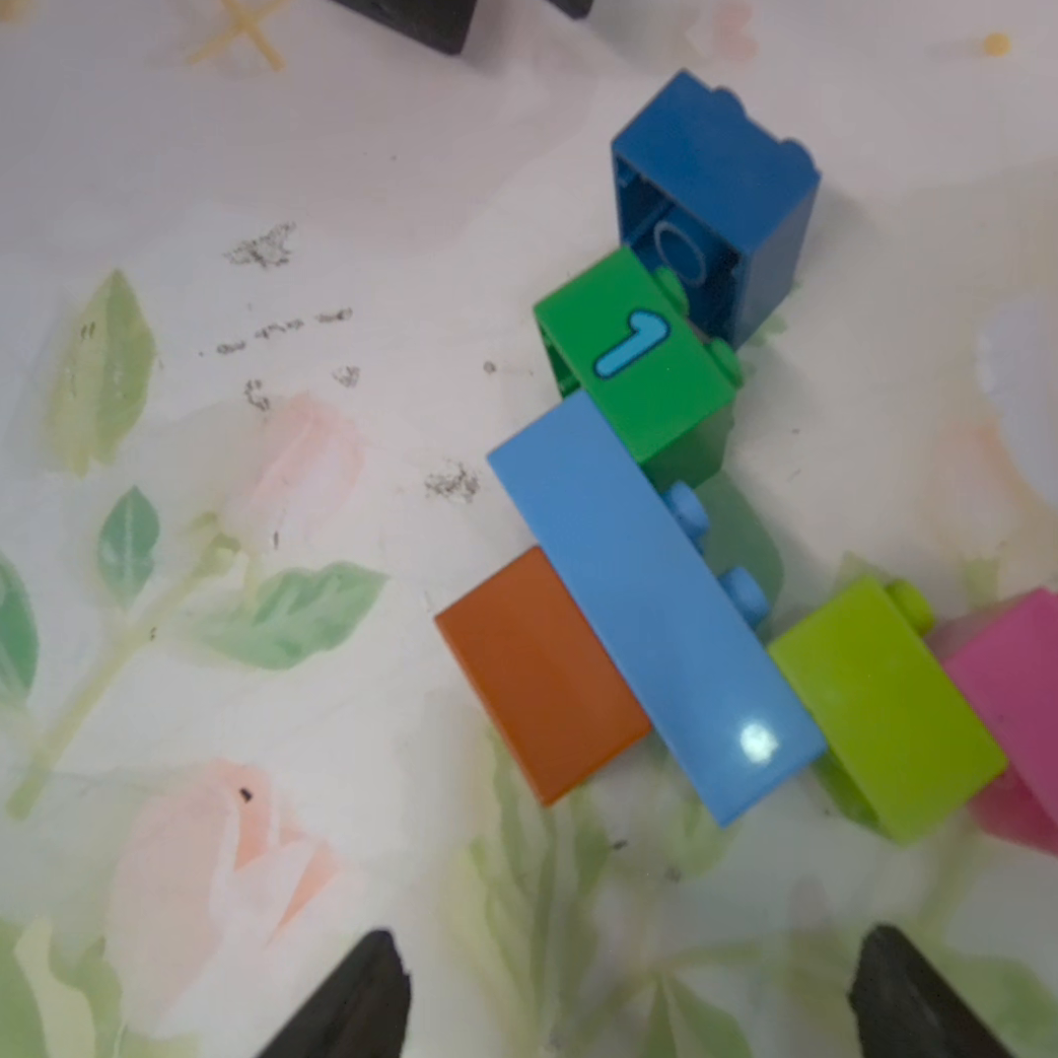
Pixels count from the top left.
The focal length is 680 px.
What would you say the width of the orange brick at [542, 674] is? Tell me briefly.
Something like 0.7 inches.
length the orange brick at [542, 674] please
Tell me briefly.
It's 1.2 inches long.
